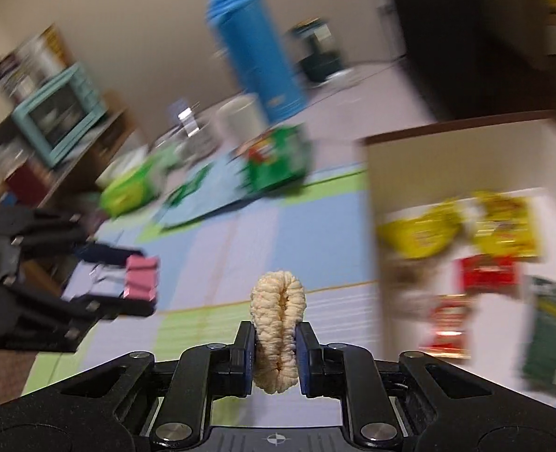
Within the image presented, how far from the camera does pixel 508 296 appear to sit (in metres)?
0.296

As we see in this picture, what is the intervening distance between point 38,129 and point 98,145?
0.933 feet

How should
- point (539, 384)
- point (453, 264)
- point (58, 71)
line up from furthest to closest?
point (58, 71) > point (453, 264) > point (539, 384)

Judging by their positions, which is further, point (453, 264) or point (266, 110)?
point (266, 110)

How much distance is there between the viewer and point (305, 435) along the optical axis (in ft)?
0.180

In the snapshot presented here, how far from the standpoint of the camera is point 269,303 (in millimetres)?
140

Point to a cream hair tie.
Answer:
(278, 326)

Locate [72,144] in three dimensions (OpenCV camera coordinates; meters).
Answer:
(-0.851, -0.350, 1.250)

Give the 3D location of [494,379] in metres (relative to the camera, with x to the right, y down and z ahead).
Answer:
(0.194, 0.133, 0.247)

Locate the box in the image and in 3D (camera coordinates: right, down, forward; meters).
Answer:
(464,251), at (0.210, 0.026, 0.355)

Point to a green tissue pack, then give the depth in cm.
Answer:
[127,193], 70.8 cm

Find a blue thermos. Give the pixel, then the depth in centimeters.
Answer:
(256, 50), 66.6 centimeters

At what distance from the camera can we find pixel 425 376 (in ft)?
0.239

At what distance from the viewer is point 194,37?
1251mm

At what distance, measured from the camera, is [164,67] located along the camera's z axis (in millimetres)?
1348

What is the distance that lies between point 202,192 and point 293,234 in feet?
0.658

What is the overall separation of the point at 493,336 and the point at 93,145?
4.826 ft

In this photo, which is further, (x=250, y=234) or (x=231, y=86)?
(x=231, y=86)

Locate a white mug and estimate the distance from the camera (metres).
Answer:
(242, 122), 0.712 metres

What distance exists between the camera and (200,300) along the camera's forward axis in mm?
454

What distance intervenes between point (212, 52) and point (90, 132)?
0.626 metres

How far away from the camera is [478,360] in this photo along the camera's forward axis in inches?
10.50
